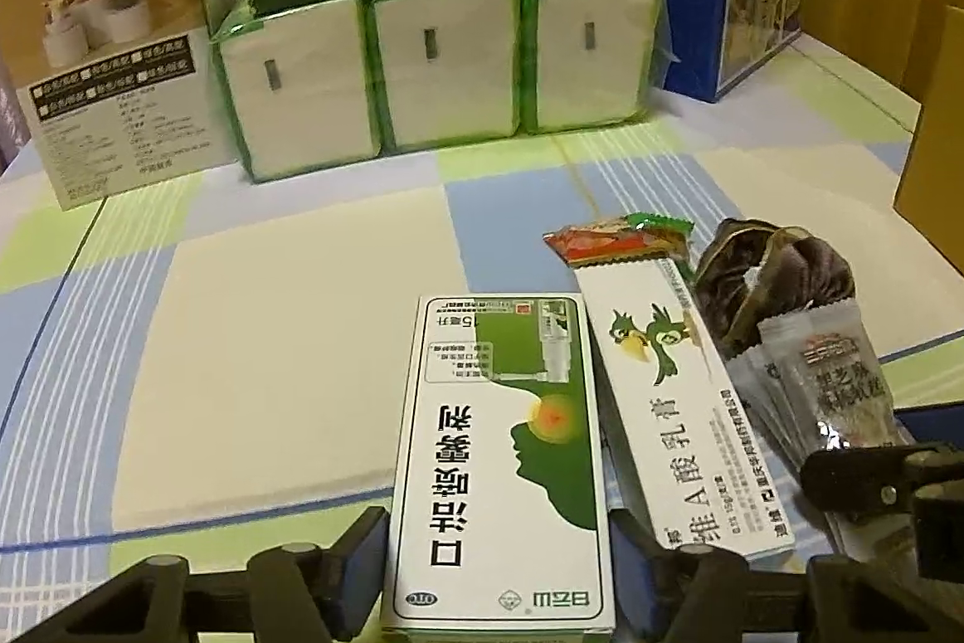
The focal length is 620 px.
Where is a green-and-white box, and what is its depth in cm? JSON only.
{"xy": [499, 568], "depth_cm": 13.9}
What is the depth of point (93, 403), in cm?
21.9
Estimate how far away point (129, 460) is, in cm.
20.1
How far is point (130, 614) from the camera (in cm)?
7.6
